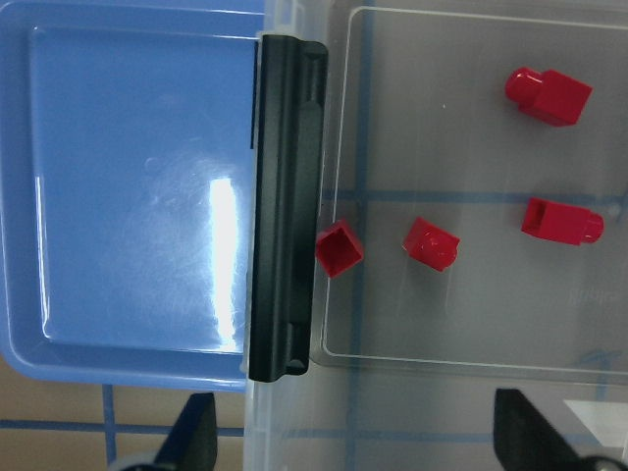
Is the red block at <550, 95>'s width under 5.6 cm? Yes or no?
Yes.

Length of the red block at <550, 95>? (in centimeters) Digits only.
6.1

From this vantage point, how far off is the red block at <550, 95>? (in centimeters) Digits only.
35.1

